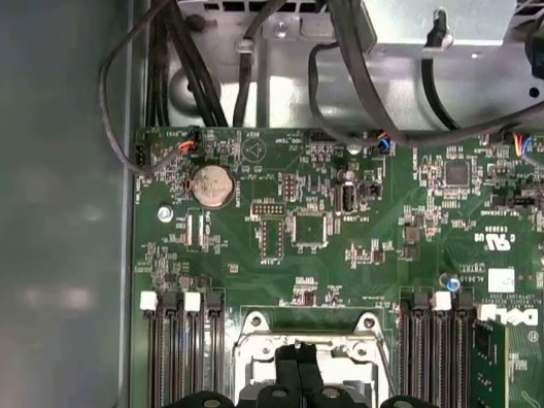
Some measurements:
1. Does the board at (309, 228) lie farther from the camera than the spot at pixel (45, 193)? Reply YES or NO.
YES
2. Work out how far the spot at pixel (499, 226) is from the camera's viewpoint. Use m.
Around 0.208 m
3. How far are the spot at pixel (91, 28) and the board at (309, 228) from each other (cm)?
Around 13.0 cm
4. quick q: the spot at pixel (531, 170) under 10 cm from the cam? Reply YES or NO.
NO
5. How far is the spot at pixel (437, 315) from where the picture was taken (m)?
Around 0.193 m
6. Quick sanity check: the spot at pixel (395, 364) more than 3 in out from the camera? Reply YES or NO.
YES
